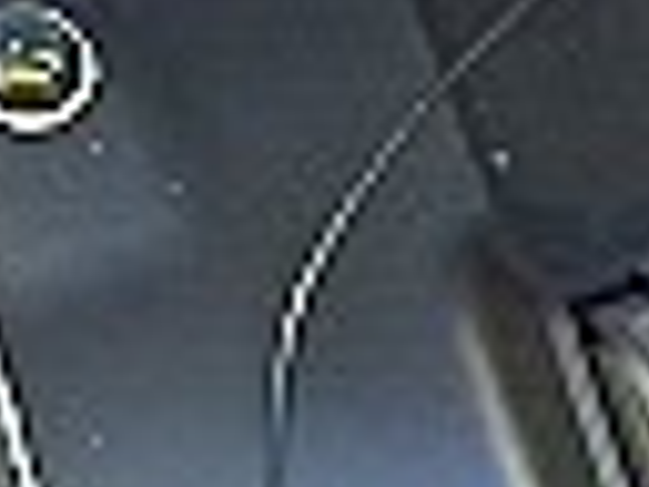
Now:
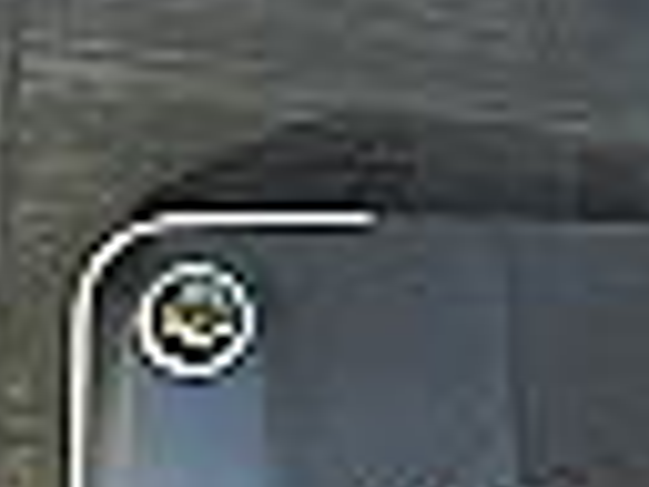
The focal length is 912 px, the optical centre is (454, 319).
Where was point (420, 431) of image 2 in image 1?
[334, 121]
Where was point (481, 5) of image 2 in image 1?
out of view
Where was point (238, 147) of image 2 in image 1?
out of view
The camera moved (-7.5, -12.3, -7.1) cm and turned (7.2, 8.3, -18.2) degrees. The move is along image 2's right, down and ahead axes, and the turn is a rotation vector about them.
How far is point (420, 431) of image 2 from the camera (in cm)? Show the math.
In image 1: (334, 121)
Lens distortion: small
With the camera's turn undone = (334, 121) rotated by (-7.2, -8.3, 18.2) degrees = (253, 185)
Disparity in y = 185 - 431 = -246 px
Pixels from centre = 185 - 319 = -134 px
Depth = (focal length * move down - pixels from centre * move ahead) / disparity = (912 * (-12.3) - (-134) * (-7.1)) / (-246) = (-11217.6 - 951.4) / (-246) = -12169 / (-246) = 49.5 cm
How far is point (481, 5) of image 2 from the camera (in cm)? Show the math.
In image 1: out of view, so can't triangulate
Depth by eye ≈ 85.4 cm
